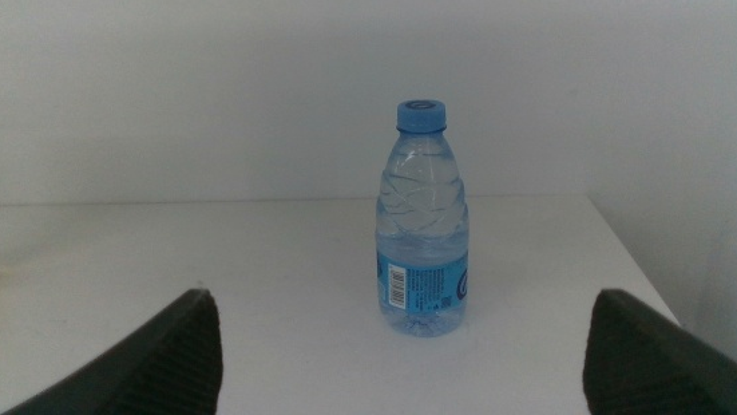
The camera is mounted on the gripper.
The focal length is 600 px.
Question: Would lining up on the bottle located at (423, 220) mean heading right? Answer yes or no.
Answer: Yes

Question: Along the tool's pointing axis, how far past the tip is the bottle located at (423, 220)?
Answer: Approximately 25.9 centimetres

